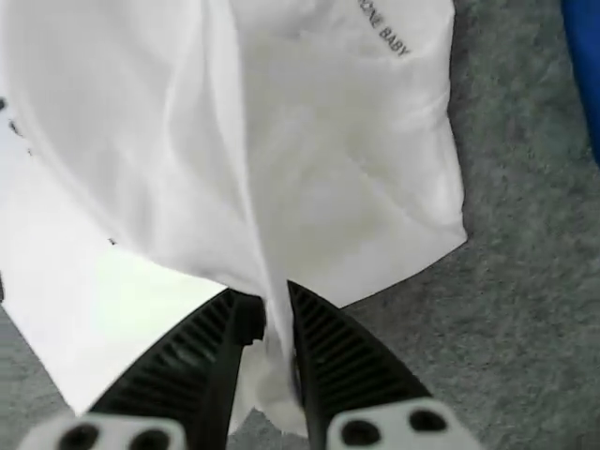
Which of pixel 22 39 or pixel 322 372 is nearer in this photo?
pixel 322 372

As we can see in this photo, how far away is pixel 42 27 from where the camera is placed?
14.8cm

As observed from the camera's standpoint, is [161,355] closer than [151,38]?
Yes

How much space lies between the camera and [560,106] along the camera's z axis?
16.8 cm

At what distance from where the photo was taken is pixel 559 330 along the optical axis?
0.665 ft

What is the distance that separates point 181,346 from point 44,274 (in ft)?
0.385

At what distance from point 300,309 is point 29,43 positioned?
0.132 m

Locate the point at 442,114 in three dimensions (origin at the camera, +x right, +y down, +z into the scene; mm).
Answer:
(56, -39, 156)

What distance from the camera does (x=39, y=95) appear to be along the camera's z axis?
15.4cm

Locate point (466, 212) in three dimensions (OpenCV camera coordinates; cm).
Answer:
(7.5, -0.4, 18.2)

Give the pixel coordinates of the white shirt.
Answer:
[281,142]

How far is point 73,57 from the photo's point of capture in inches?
5.97

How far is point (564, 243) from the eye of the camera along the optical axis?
0.188 metres

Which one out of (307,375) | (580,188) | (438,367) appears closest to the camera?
(307,375)

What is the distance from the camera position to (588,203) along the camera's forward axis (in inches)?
7.16

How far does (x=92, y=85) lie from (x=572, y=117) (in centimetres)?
18.4

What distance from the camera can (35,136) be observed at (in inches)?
6.22
